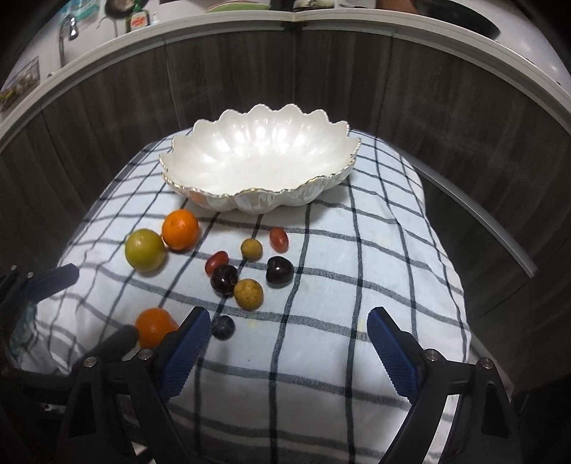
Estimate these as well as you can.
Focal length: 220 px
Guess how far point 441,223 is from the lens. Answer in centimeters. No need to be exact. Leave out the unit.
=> 50
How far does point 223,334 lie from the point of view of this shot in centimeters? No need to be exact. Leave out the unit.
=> 17
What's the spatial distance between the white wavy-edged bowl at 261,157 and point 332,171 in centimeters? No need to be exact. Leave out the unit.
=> 13
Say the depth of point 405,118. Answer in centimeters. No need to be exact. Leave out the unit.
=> 43
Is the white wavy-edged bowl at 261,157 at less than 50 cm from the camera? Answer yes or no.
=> Yes
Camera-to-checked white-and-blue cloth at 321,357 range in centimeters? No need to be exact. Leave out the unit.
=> 17
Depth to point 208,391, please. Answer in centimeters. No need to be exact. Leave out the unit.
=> 14
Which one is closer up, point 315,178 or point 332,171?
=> point 315,178
